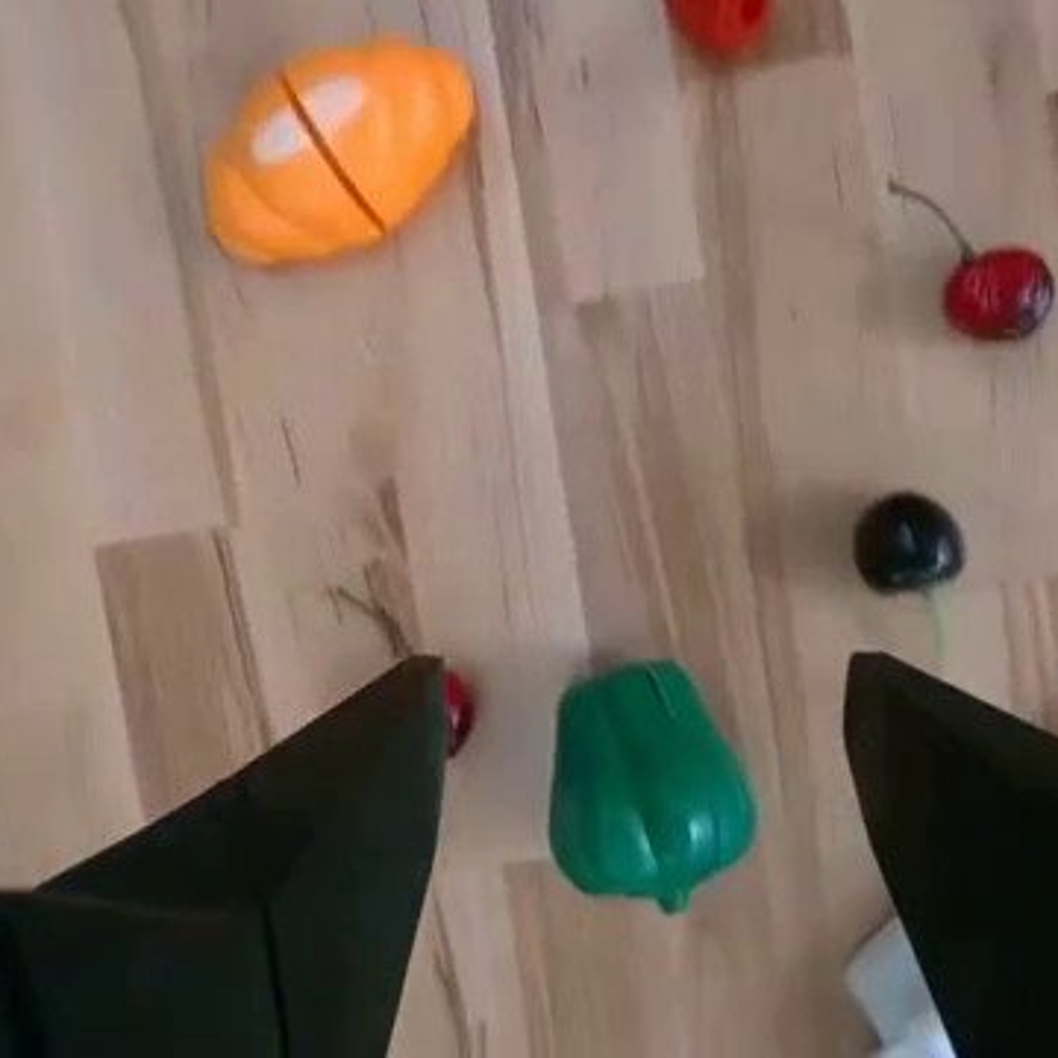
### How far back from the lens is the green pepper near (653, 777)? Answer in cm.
21.0 centimeters.

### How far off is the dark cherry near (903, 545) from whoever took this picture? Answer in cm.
22.4 centimeters.

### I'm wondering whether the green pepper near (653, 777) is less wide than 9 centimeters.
Yes.

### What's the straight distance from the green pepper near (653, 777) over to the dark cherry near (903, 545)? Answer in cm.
8.0 centimeters.

